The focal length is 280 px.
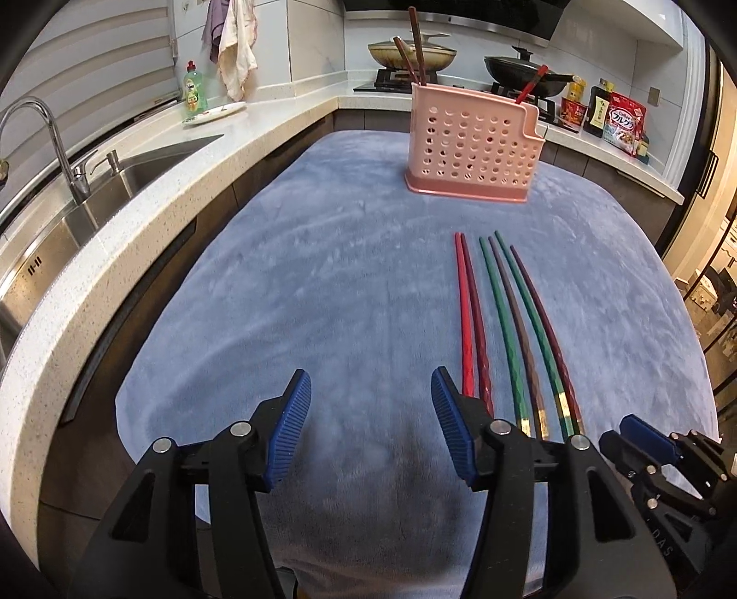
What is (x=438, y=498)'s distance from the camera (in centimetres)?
13.6

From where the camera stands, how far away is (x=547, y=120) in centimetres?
66.3

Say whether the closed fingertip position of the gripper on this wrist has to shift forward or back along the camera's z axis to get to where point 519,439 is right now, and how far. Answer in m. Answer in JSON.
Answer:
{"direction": "back", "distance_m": 0.064}

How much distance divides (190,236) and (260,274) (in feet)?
0.454

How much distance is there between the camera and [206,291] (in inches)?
9.41

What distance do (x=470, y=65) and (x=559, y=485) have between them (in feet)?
4.715

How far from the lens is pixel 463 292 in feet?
0.784

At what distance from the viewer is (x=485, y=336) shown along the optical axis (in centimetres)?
21.3

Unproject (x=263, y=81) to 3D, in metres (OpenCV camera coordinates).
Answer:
(-0.327, -0.671, 0.640)

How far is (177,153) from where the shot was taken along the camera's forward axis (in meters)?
0.436

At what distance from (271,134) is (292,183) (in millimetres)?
148

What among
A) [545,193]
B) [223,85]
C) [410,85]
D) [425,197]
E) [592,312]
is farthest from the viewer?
[410,85]

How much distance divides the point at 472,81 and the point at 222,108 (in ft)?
3.416

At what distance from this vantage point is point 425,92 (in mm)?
255

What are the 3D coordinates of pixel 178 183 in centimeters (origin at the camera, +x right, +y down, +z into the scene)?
(-24.6, -14.9, 28.3)

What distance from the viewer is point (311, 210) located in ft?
1.063

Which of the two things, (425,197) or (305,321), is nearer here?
(305,321)

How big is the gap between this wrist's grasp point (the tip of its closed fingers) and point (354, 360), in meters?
0.069

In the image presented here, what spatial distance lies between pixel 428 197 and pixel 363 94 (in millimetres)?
579

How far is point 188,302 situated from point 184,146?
0.443 metres

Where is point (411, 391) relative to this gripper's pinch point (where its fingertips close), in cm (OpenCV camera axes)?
(2.9, 2.8, 5.2)

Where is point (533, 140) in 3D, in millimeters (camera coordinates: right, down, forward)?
(217, -210, 286)

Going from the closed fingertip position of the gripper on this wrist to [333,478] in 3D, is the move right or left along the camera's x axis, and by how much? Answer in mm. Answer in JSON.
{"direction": "left", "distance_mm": 21}

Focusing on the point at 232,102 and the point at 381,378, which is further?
the point at 232,102

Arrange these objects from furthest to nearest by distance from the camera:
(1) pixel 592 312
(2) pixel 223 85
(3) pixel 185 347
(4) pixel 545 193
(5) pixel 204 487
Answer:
1. (2) pixel 223 85
2. (4) pixel 545 193
3. (1) pixel 592 312
4. (3) pixel 185 347
5. (5) pixel 204 487

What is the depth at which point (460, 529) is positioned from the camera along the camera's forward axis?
0.121 metres

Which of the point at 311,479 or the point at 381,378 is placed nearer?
the point at 311,479
